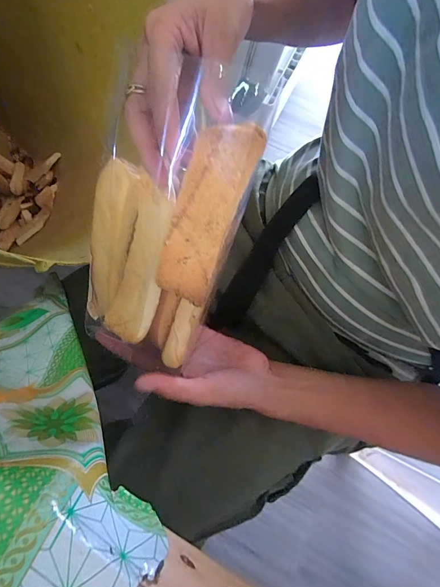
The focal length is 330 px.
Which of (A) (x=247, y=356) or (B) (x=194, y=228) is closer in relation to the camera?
(B) (x=194, y=228)

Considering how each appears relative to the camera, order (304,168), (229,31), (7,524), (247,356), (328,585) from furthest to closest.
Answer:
(328,585), (304,168), (247,356), (229,31), (7,524)

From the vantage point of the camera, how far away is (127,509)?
6.36 inches

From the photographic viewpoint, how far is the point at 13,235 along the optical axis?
2.115ft

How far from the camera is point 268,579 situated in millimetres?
719

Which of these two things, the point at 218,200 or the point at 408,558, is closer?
the point at 218,200

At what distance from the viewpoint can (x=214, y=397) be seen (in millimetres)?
281

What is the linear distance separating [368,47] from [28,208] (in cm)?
70.0

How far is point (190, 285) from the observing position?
23.7 centimetres

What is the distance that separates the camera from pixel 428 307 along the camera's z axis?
263mm

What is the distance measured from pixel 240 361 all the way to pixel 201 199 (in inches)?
6.81

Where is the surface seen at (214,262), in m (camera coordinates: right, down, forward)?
(-0.007, -0.025, 0.232)

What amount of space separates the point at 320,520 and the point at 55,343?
0.728m

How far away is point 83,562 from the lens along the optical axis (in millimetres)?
124

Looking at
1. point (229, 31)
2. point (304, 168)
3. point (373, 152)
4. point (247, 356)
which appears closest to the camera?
point (229, 31)

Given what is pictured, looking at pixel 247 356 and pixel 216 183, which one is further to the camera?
pixel 247 356

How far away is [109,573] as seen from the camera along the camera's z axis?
12.6 cm

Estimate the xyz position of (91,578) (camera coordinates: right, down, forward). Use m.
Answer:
(-0.048, 0.098, 0.124)

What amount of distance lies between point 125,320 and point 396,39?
263mm

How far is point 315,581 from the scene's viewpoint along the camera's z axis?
2.411 feet

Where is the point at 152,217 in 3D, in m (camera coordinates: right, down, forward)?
(-0.052, -0.059, 0.230)

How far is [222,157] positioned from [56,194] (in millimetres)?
603

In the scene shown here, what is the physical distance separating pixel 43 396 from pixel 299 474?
25.9 centimetres
